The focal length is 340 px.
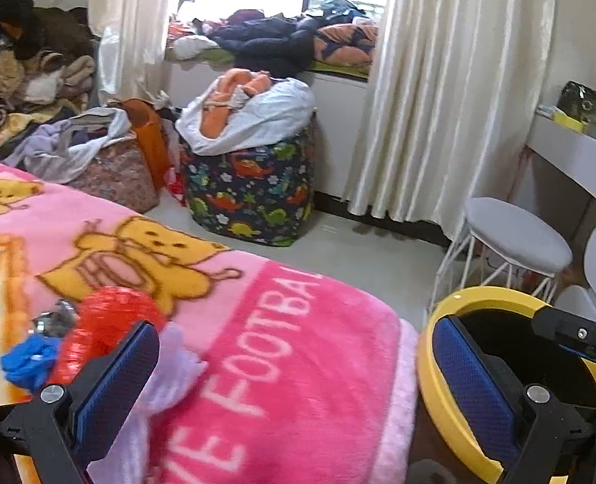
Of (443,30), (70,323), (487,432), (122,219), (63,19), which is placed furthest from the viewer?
(63,19)

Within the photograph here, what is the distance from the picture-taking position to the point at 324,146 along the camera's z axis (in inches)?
57.41

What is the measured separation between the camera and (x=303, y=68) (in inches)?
51.62

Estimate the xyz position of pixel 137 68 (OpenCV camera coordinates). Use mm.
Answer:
(-782, -841, 1351)

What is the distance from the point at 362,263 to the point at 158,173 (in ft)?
3.437

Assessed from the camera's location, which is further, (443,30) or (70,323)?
(443,30)

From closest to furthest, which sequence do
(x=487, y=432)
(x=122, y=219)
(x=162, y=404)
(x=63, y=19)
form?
(x=487, y=432) < (x=162, y=404) < (x=122, y=219) < (x=63, y=19)

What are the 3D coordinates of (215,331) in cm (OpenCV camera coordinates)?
(-7.5, 8.3, 29.6)

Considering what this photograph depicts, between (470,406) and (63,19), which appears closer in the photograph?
(470,406)

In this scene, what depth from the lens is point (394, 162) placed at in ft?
4.128

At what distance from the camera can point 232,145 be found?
1057mm

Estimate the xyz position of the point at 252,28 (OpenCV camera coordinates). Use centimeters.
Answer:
(-20.8, -99.1, 133.4)

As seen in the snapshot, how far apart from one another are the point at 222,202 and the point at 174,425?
105.9 centimetres

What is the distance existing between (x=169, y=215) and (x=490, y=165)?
135.0cm

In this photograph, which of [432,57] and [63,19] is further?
[63,19]

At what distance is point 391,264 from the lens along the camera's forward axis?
133.9 cm

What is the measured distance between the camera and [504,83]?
0.962 meters

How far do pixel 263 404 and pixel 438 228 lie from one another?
1.401 m

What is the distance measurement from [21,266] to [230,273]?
25.7cm

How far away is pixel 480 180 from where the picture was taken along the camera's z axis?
117.0 cm

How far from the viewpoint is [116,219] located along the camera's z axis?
15.69 inches

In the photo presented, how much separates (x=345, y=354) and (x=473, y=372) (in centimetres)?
21.9

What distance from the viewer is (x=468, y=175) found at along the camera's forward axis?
3.998 feet
